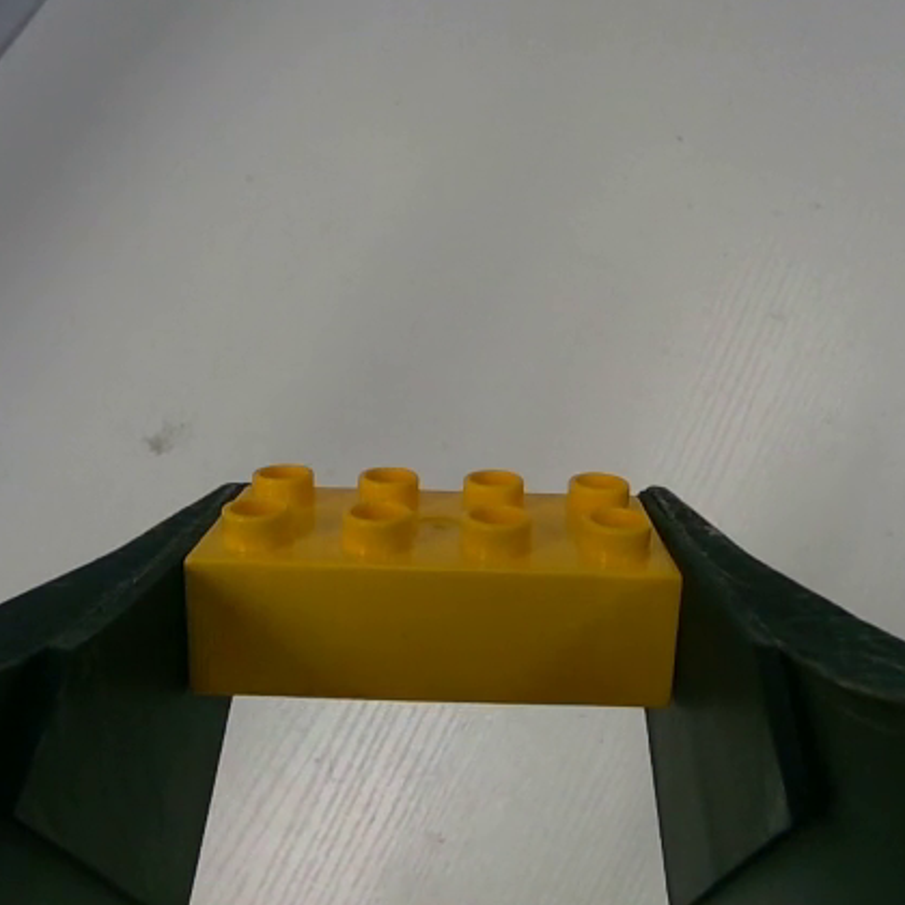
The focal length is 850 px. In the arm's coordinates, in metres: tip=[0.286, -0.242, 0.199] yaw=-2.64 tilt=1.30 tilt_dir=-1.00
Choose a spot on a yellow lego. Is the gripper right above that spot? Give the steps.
Yellow lego: at (378, 591)
Going straight down, the gripper lands at: (435, 507)
Offset right in the image: about 0.003 m
Offset up in the image: about -0.022 m
Image right, in the arm's axes = (cos(yaw), sin(yaw)) = (cos(-2.64), sin(-2.64)) = (-0.877, -0.481)
Image up, in the arm's axes = (-sin(yaw), cos(yaw)) = (0.481, -0.877)
Move = offset right * image right + offset up * image up = 0.003 * (-0.877, -0.481) + (-0.022) * (0.481, -0.877) = (-0.013, 0.018) m
New position = tip + move = (0.286, -0.242) + (-0.013, 0.018) = (0.273, -0.224) m
Length of the move = sqrt((-0.013)^2 + 0.018^2) = 0.022 m
Lined up (within 0.02 m)? 0.022 >= 0.02, so no
